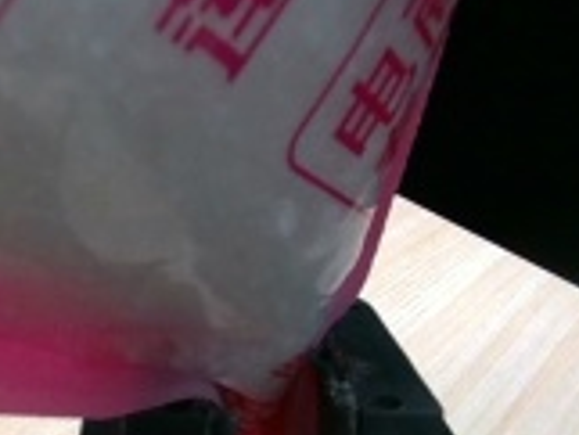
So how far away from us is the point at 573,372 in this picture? 26.4 centimeters
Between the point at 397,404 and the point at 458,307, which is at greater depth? The point at 458,307
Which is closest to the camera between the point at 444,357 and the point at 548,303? The point at 444,357
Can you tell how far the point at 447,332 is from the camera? 26.3 centimeters
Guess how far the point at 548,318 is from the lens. 29.1 centimeters
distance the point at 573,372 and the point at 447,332 4.2 centimeters
